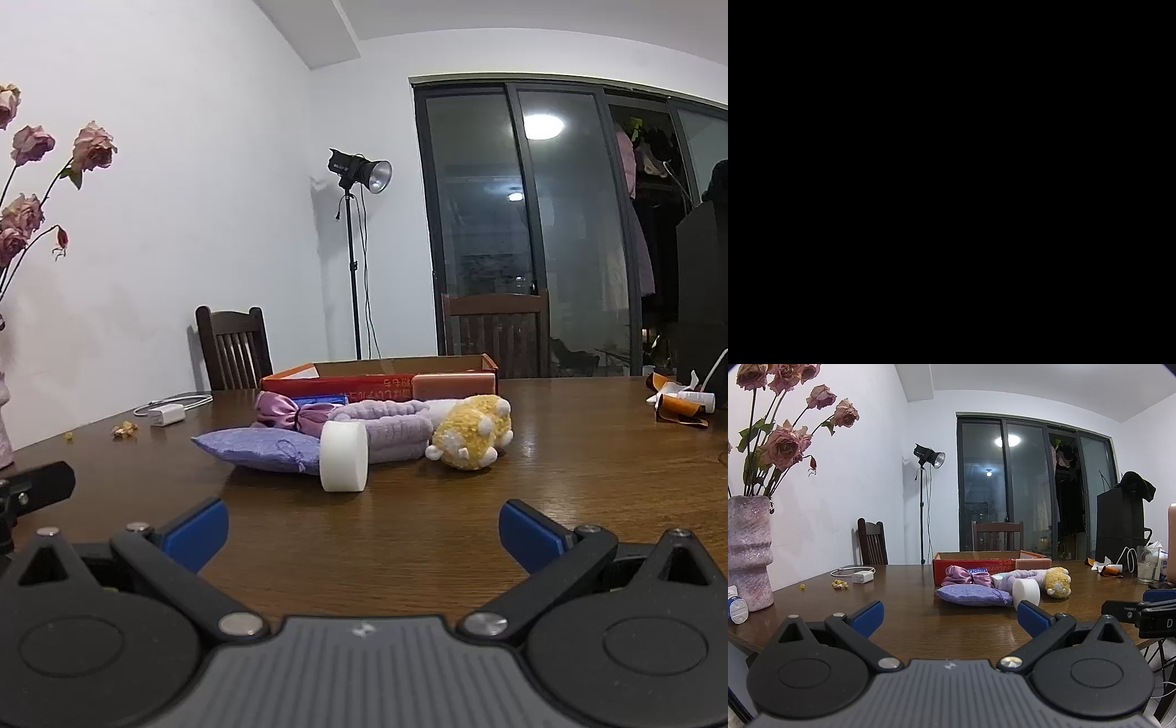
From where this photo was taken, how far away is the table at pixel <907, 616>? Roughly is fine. Approx. 354mm.
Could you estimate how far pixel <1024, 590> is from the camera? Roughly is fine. Approx. 335mm.
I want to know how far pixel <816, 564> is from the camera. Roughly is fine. Approx. 692mm.
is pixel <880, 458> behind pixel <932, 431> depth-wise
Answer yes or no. No.
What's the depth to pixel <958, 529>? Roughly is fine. Approx. 2266mm.
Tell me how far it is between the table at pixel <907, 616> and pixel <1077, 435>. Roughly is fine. Approx. 3100mm.
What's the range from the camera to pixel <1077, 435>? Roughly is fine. Approx. 2177mm.
